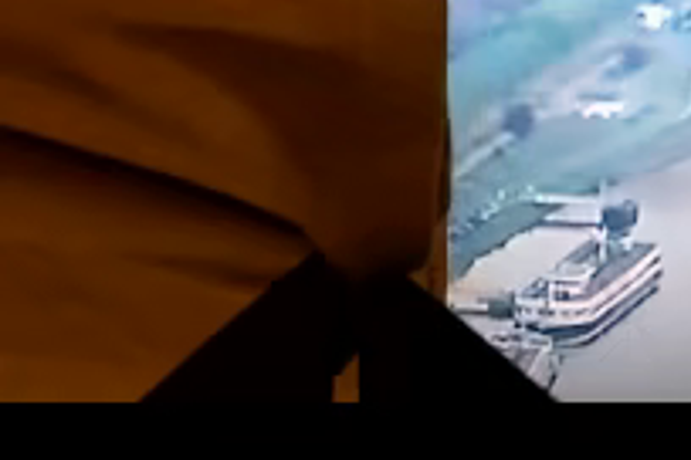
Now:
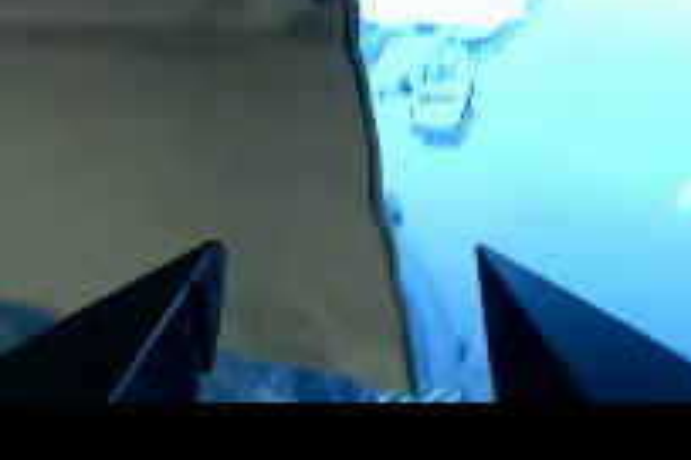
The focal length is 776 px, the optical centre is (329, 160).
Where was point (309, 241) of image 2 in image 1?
out of view
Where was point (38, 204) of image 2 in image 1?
out of view
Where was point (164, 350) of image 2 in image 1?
on the gripper
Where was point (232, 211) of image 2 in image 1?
out of view
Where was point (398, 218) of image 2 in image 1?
out of view
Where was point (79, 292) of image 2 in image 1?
out of view
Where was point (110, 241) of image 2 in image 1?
out of view
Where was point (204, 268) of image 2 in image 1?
on the gripper
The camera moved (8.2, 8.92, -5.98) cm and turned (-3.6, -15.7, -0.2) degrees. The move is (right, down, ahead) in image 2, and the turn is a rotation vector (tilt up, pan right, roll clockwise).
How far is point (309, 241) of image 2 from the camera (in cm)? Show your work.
Same point in image 1: out of view, so can't triangulate
Depth ≈ 36.1 cm
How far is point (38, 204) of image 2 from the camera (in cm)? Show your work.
Same point in image 1: out of view, so can't triangulate
Depth ≈ 42.5 cm
